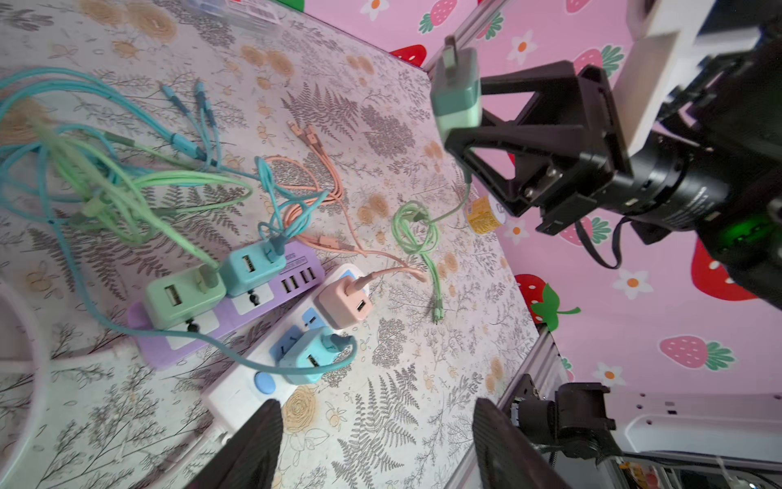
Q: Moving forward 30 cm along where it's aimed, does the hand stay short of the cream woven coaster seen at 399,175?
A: I'd need a view that shows the cream woven coaster, and this one doesn't.
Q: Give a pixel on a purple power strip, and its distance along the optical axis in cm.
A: 296,277, 28 cm
